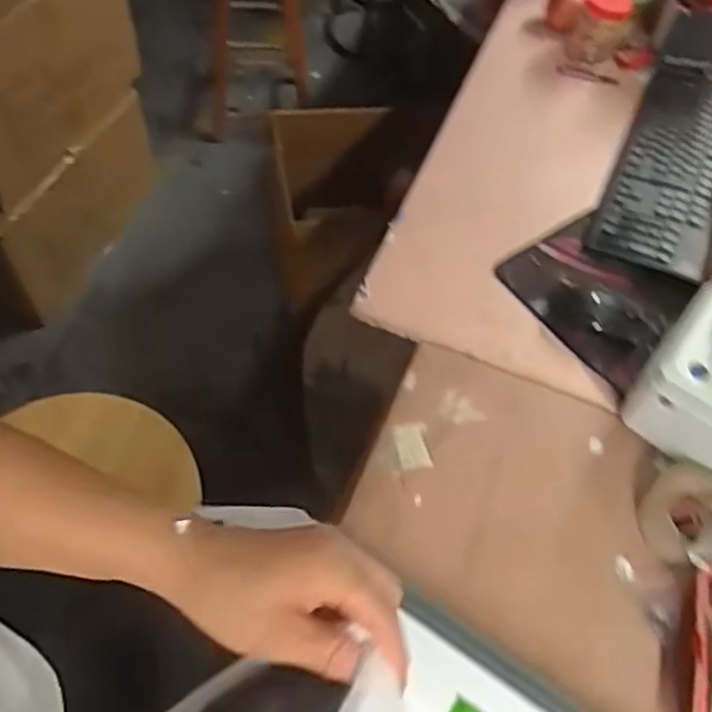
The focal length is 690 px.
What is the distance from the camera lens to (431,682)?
0.624 meters

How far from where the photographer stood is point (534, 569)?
0.704m

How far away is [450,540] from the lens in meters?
0.700

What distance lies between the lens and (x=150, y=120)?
185.3cm

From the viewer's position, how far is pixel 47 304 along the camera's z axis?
151.3 cm

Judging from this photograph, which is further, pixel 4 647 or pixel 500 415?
pixel 500 415

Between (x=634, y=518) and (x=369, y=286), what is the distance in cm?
39.0

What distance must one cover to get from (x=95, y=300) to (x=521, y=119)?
39.90 inches

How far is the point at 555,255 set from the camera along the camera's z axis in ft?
2.908

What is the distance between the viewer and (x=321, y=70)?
7.053 ft

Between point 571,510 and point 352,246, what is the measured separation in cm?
89.4

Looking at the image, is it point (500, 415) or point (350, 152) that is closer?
point (500, 415)

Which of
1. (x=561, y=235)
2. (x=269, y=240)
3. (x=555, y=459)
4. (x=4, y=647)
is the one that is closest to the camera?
(x=4, y=647)

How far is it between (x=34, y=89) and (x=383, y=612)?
130.1 cm

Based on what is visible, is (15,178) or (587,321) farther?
(15,178)

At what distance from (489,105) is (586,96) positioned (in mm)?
173

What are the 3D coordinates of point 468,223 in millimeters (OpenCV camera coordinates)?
(150, -177, 898)

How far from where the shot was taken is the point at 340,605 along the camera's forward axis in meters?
0.362

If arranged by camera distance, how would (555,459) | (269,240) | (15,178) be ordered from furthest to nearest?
(269,240), (15,178), (555,459)

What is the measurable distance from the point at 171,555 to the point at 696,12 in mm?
1133

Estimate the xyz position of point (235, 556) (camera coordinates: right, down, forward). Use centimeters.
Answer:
(-6.0, 10.0, 36.6)

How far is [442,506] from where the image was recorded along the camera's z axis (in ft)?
2.343

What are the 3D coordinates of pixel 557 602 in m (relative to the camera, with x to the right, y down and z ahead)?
(0.198, 0.237, 0.696)
